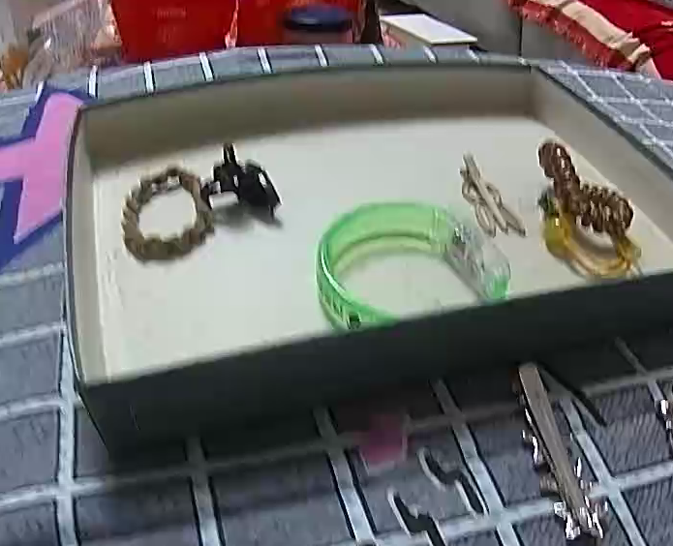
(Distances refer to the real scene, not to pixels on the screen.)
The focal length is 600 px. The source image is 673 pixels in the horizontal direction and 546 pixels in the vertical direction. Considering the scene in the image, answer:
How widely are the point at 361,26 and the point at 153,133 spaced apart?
2.420 ft

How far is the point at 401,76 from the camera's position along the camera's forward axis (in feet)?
1.17

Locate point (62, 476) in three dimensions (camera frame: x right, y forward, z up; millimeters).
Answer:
(-88, 168, -61)

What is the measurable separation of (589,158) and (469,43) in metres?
1.49

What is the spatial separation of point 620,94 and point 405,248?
0.33 m

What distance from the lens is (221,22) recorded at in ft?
2.25

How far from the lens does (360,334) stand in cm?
17.5

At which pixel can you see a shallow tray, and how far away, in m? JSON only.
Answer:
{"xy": [403, 384], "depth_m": 0.201}

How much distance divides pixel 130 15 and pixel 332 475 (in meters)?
0.70

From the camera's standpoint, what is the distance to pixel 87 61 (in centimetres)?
76.4

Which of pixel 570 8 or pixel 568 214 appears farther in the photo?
pixel 570 8

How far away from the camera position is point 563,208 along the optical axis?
27.3 centimetres

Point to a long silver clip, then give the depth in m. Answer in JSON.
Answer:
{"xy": [558, 462], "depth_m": 0.175}

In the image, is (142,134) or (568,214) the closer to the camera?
(568,214)

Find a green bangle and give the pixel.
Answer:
(403, 257)

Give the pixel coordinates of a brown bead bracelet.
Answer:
[168, 215]

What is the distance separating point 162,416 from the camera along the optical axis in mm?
170

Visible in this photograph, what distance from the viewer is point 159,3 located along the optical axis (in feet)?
2.23

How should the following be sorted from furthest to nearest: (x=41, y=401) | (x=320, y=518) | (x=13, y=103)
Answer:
(x=13, y=103), (x=41, y=401), (x=320, y=518)

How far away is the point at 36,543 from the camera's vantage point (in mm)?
149

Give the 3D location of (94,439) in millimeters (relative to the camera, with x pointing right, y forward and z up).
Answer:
(-80, 179, -52)
